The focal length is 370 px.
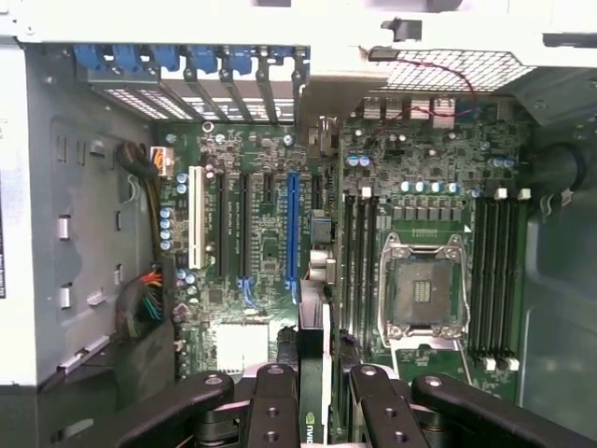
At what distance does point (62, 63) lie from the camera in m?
0.20

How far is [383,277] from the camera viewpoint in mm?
323

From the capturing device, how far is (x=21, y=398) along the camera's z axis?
0.18m

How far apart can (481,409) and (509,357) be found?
0.28 m

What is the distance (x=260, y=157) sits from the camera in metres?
0.32

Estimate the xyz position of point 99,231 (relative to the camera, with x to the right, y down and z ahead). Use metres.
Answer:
(-0.129, 0.002, 0.238)

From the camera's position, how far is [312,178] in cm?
31.6

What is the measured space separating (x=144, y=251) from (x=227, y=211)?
0.08 meters

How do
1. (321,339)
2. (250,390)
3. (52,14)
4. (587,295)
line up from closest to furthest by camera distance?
(250,390) < (321,339) < (52,14) < (587,295)

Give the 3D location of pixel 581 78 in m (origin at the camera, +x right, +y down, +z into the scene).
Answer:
(0.162, -0.085, 0.208)

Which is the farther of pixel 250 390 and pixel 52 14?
pixel 52 14

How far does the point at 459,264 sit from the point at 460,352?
0.256 feet

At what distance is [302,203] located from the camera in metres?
0.32

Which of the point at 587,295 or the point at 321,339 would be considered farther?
the point at 587,295

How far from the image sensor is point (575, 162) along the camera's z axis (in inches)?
10.51

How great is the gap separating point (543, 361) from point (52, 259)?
360 millimetres

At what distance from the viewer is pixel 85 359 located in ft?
0.71
